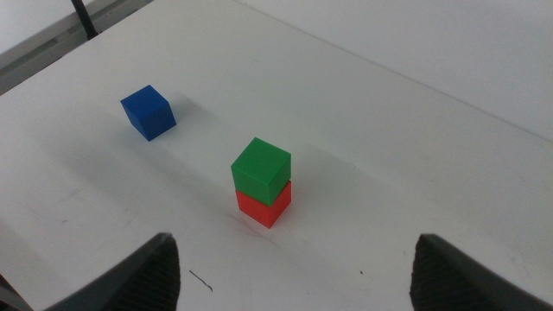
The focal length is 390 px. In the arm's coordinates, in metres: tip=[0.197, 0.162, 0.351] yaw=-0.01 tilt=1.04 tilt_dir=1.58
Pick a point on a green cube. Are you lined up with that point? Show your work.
Green cube: pixel (262, 171)
Where the gripper would land if lowered vertically: below the image
Gap right in the image ≈ -0.028 m
Gap up in the image ≈ 0.209 m
Image right, in the arm's axes = (cos(yaw), sin(yaw)) = (cos(-0.01), sin(-0.01)) = (1.000, -0.010)
Image up, in the arm's axes = (-sin(yaw), cos(yaw)) = (0.010, 1.000)
Move = gap right × image right + gap up × image up = -0.028 × (1.000, -0.010) + 0.209 × (0.010, 1.000) = (-0.026, 0.209) m
New position = tip + move = (0.197, 0.162) + (-0.026, 0.209) = (0.171, 0.371) m
Length of the move = √((-0.026)² + 0.209²) = 0.211 m
Lined up (within 0.02 m)? 0.211 ≥ 0.02, so no
